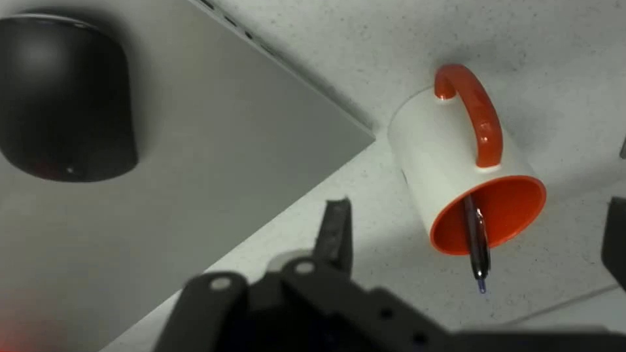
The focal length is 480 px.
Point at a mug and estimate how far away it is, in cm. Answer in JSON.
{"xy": [461, 159], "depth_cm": 30.4}
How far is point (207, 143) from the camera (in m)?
0.310
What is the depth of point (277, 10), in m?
0.277
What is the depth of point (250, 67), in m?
0.279
